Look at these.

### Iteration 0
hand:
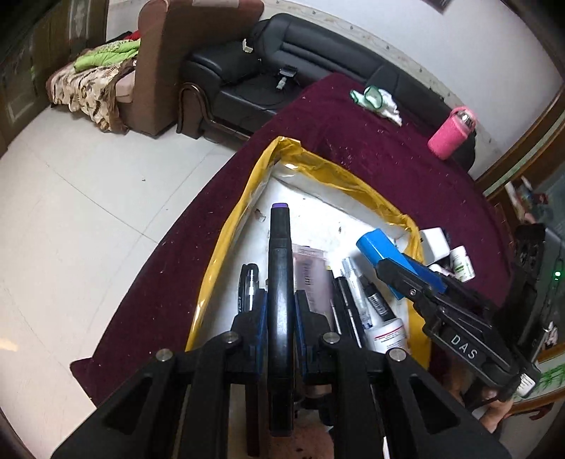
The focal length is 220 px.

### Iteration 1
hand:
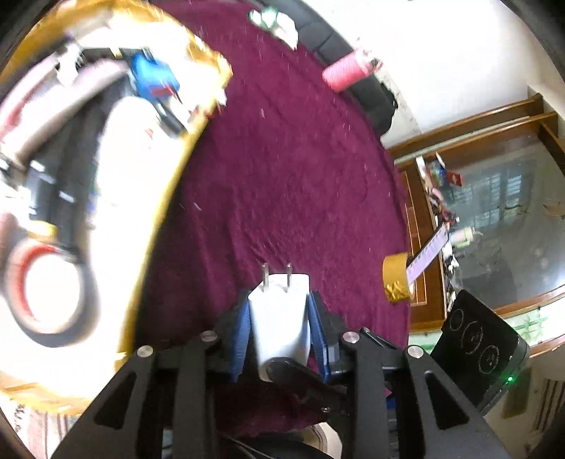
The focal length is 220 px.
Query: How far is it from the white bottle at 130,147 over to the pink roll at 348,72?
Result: 621 mm
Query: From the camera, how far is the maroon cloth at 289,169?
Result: 259 mm
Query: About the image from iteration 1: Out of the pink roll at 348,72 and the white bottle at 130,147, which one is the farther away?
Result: the pink roll
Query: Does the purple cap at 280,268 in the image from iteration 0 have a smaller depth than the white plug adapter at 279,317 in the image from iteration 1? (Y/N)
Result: N
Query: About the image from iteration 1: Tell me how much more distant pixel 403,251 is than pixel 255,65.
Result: 305 mm
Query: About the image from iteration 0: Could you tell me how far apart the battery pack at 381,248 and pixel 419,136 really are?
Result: 567 mm
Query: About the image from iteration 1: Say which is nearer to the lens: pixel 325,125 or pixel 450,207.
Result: pixel 325,125
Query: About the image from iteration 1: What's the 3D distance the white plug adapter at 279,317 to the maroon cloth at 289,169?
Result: 200 mm
